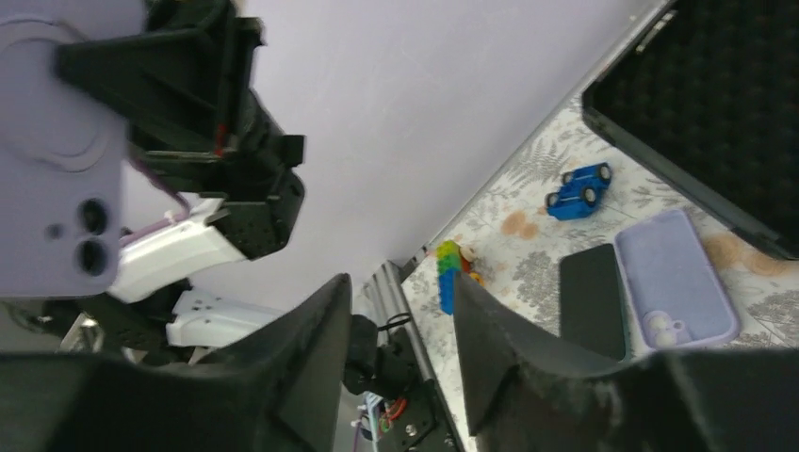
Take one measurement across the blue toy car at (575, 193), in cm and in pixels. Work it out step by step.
Real size ≈ 7.9 cm
Edge pixels: (546, 201), (608, 186)
Size in the image = √((608 − 546)² + (201 − 186)²) = 64 px
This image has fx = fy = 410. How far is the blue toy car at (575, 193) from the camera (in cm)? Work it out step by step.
Depth = focal length × real size ÷ size in the image = 410 × 7.9 ÷ 64 = 50.6 cm
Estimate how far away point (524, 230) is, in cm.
59.9
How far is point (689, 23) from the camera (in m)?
0.34
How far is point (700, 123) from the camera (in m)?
0.33
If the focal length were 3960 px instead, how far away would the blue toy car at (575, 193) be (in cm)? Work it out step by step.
Depth = focal length × real size ÷ size in the image = 3960 × 7.9 ÷ 64 = 488.8 cm
